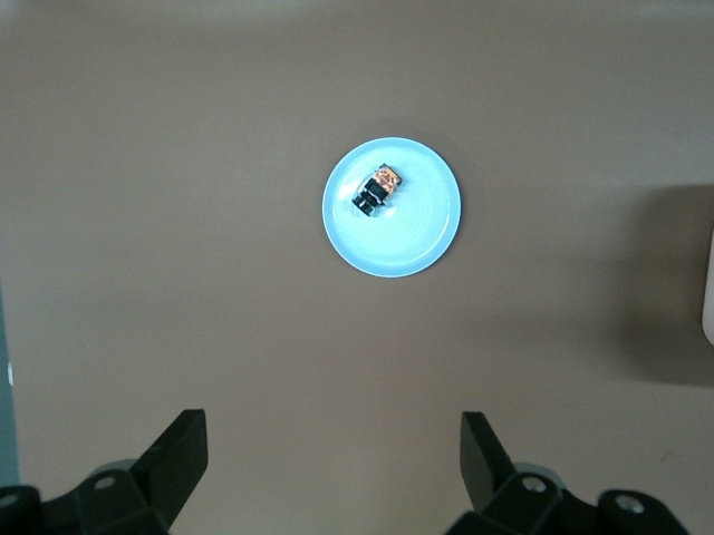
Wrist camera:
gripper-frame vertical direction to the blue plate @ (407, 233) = up
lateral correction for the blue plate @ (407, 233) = right
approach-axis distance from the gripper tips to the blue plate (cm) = 43.6
